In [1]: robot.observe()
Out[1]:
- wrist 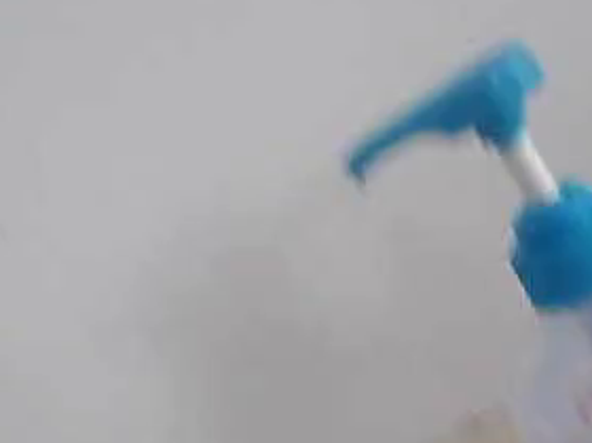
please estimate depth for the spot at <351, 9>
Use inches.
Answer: 24.4 inches
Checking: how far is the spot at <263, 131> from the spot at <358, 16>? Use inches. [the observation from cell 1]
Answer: 3.7 inches
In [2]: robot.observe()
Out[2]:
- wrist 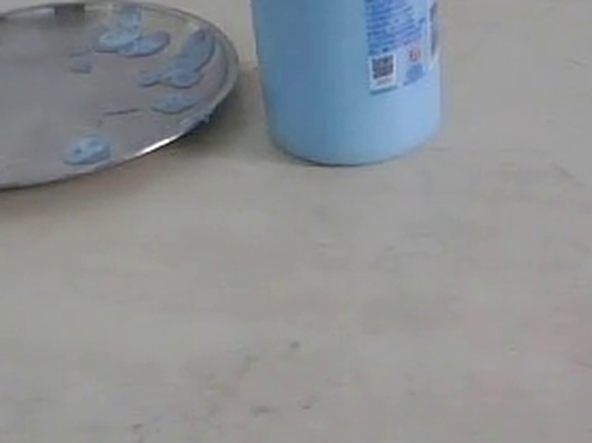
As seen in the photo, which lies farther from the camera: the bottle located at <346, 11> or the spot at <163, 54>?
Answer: The spot at <163, 54>
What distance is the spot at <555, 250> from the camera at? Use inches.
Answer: 16.6 inches
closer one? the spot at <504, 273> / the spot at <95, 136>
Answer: The spot at <504, 273>
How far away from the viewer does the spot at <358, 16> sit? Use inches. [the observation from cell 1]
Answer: 24.5 inches
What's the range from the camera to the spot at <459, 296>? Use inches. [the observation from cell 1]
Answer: 26.7 inches
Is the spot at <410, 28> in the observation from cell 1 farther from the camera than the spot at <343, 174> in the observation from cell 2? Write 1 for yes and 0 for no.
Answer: 1
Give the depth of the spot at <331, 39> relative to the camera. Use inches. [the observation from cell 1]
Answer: 24.7 inches
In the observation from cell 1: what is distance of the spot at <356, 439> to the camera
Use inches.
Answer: 28.7 inches
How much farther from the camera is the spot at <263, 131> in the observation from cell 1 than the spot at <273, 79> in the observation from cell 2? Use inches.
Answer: 6.4 inches
